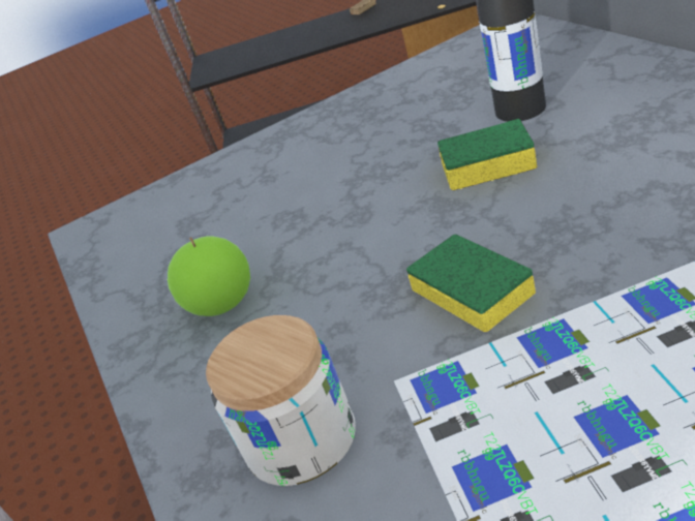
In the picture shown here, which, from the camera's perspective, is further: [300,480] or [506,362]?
[506,362]

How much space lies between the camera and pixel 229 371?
49.5 cm

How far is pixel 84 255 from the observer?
0.876 metres

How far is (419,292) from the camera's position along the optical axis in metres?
0.648

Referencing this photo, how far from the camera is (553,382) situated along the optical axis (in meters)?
0.533

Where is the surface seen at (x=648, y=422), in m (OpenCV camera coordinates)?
(0.200, 0.107, 0.485)

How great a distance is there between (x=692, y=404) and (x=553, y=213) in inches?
9.96

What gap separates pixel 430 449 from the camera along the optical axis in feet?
1.694

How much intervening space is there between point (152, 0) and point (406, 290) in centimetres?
138.5

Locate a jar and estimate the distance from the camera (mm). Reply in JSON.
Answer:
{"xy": [281, 399], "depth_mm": 475}

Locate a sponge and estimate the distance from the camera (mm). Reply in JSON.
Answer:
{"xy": [472, 281], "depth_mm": 606}

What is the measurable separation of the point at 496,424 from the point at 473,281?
0.432 ft

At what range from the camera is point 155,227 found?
88.4 cm

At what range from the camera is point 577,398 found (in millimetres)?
516

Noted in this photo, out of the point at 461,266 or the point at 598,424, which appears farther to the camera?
the point at 461,266

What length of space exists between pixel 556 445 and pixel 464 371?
98 mm

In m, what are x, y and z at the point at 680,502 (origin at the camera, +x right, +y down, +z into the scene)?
(0.198, 0.144, 0.435)

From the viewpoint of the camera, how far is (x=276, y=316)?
1.731 ft
